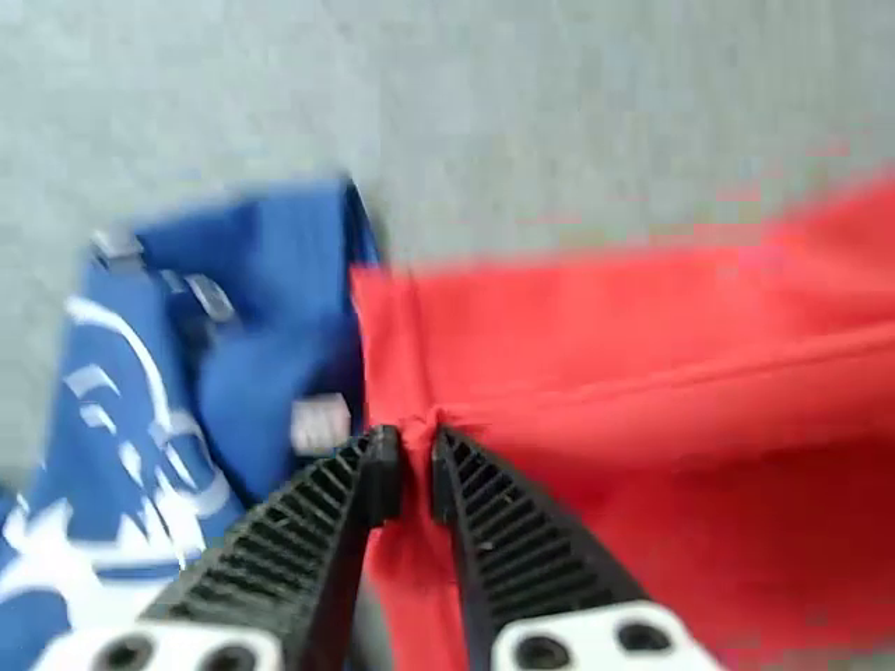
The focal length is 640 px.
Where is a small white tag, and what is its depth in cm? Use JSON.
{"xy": [322, 418], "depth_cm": 18.3}
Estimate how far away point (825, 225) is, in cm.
19.8
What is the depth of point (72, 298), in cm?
26.7
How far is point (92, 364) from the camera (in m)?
0.204
